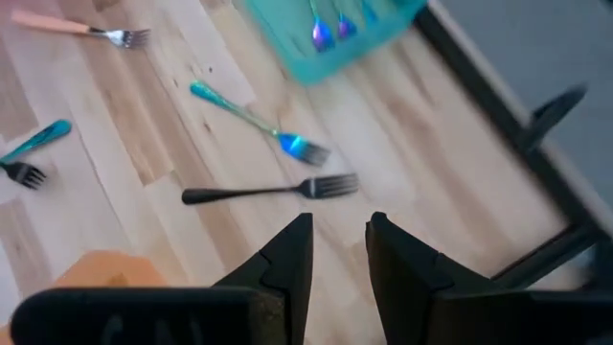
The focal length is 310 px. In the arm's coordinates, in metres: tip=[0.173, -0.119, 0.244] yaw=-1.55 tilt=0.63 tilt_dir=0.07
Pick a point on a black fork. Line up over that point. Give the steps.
Black fork: at (269, 190)
Going straight down, the gripper lands at: (327, 250)
Error right in the image ≈ -0.068 m
Error up in the image ≈ 0.069 m
Image right, in the arm's axes = (cos(yaw), sin(yaw)) = (cos(-1.55), sin(-1.55)) = (0.021, -1.000)
Image up, in the arm's axes = (-sin(yaw), cos(yaw)) = (1.000, 0.021)
Move = error right * image right + error up * image up = -0.068 * (0.021, -1.000) + 0.069 * (1.000, 0.021) = (0.068, 0.069) m
New position = tip + move = (0.173, -0.119) + (0.068, 0.069) = (0.241, -0.050) m
Distance to move = sqrt(0.068^2 + 0.069^2) = 0.097 m
Lined up to begin with (within 0.02 m)? 0.097 >= 0.02, so no
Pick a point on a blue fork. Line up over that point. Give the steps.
Blue fork: at (254, 119)
Going straight down, the gripper lands at: (327, 250)
Error right in the image ≈ -0.089 m
Error up in the image ≈ 0.159 m
Image right, in the arm's axes = (cos(yaw), sin(yaw)) = (cos(-1.55), sin(-1.55)) = (0.021, -1.000)
Image up, in the arm's axes = (-sin(yaw), cos(yaw)) = (1.000, 0.021)
Move = error right * image right + error up * image up = -0.089 * (0.021, -1.000) + 0.159 * (1.000, 0.021) = (0.157, 0.092) m
New position = tip + move = (0.173, -0.119) + (0.157, 0.092) = (0.330, -0.027) m
Distance to move = sqrt(0.157^2 + 0.092^2) = 0.182 m
Lined up to begin with (within 0.02 m)? 0.182 >= 0.02, so no
